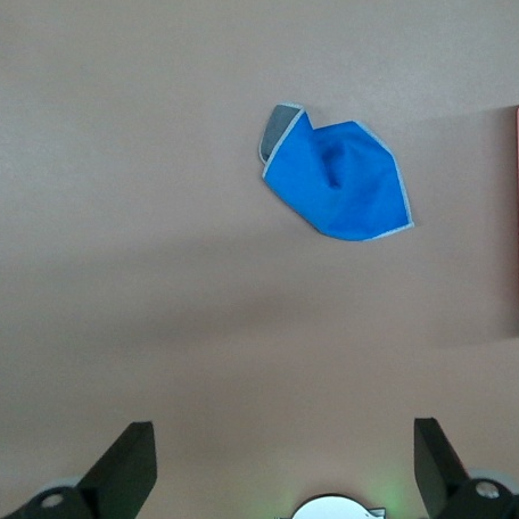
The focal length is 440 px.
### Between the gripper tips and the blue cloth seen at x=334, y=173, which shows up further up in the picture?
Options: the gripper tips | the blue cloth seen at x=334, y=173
the blue cloth seen at x=334, y=173

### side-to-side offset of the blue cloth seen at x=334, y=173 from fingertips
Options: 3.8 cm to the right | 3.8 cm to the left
3.8 cm to the right

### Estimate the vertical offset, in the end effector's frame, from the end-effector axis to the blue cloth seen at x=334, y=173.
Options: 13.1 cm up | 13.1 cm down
13.1 cm up

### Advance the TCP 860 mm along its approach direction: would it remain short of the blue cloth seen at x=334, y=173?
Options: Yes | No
No

